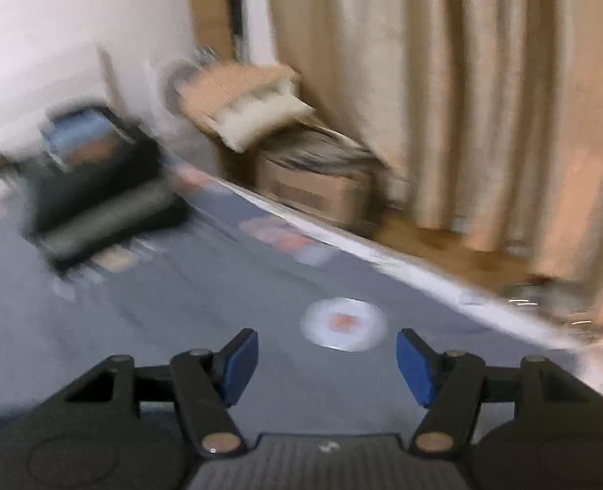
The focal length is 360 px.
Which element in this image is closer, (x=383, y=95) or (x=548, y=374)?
(x=548, y=374)

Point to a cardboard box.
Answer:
(313,186)

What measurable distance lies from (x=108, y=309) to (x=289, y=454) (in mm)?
467

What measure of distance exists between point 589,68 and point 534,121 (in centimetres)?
23.0

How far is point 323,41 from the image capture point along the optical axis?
47.93 inches

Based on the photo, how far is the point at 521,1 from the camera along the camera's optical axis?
604mm

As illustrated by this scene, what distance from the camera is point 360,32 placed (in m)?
1.078

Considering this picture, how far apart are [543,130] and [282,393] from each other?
884 millimetres

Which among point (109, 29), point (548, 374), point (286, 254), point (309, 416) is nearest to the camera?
point (548, 374)

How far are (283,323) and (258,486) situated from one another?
35.1 cm

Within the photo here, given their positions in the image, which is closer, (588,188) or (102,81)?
(588,188)

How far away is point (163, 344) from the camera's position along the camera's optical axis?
37.9cm

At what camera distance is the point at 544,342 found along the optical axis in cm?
30.8

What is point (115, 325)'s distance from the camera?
41.0 centimetres

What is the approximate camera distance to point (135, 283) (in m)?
0.485

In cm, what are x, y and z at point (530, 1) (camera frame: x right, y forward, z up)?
(53.6, 59.7, 59.4)

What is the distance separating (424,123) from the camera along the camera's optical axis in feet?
3.550

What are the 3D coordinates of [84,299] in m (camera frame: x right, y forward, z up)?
(-0.317, 0.459, -0.077)
